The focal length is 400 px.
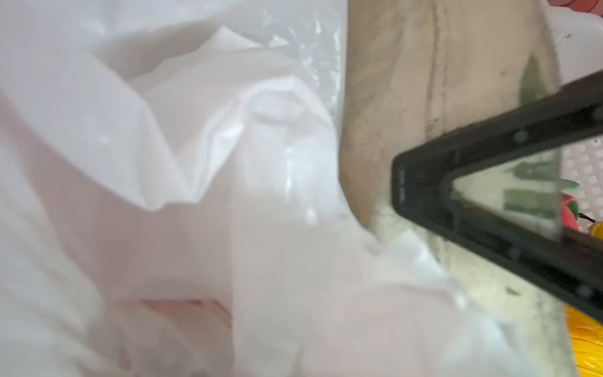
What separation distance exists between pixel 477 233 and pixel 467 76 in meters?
0.04

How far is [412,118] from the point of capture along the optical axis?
0.375ft

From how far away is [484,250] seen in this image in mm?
98

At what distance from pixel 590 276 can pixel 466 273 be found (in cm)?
2.9

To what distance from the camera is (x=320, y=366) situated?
0.09m

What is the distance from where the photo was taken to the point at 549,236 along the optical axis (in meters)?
0.10

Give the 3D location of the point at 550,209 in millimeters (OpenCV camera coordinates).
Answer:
(61, 5, 96)

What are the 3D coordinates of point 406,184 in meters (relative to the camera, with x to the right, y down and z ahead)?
(0.027, -0.001, 0.104)

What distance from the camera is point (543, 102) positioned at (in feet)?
0.28

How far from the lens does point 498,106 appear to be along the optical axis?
0.10 metres

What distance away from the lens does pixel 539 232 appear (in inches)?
3.87

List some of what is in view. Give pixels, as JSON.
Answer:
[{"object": "plastic bag", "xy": [109, 133]}]

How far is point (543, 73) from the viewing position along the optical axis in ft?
0.30

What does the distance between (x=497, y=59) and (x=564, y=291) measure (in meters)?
0.05

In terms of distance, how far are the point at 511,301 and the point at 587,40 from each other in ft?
1.22
